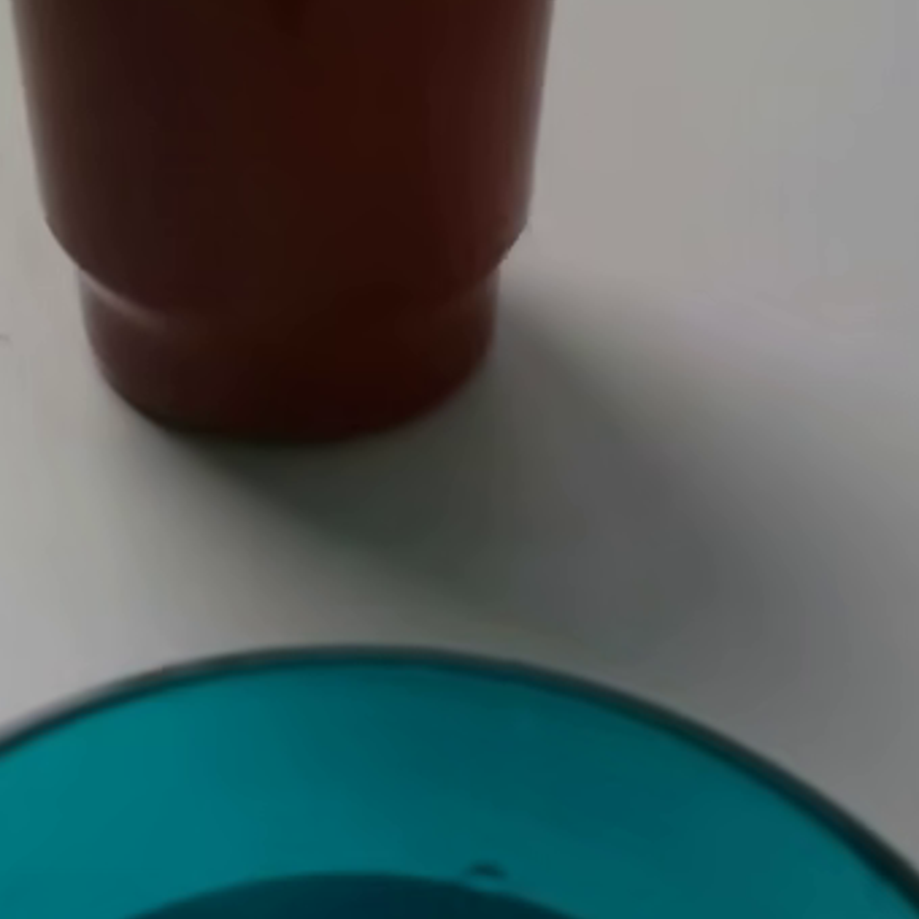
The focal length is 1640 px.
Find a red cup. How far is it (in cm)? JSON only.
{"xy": [285, 104], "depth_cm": 20.9}
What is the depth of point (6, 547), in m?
0.241
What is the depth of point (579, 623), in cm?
23.5
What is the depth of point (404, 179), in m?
0.224
